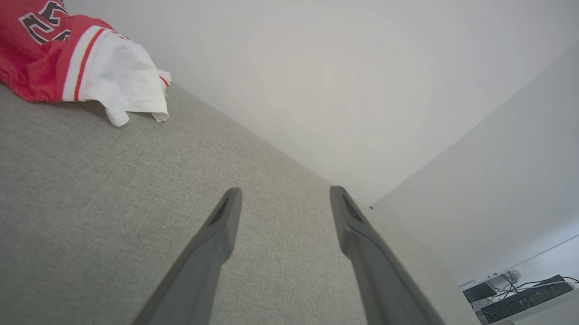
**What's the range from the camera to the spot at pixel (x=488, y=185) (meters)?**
approximately 0.802 m

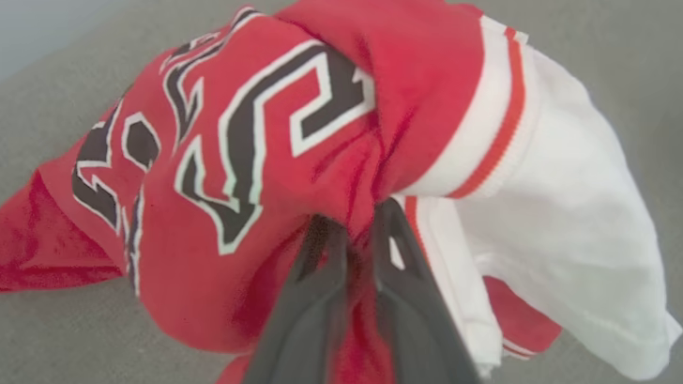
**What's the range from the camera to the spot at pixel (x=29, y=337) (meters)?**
approximately 0.297 m

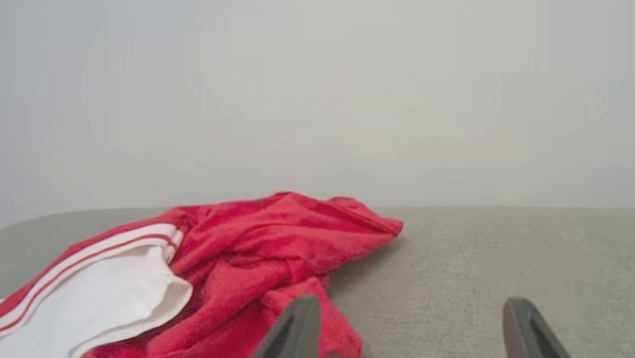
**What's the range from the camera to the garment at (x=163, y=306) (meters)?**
approximately 0.258 m

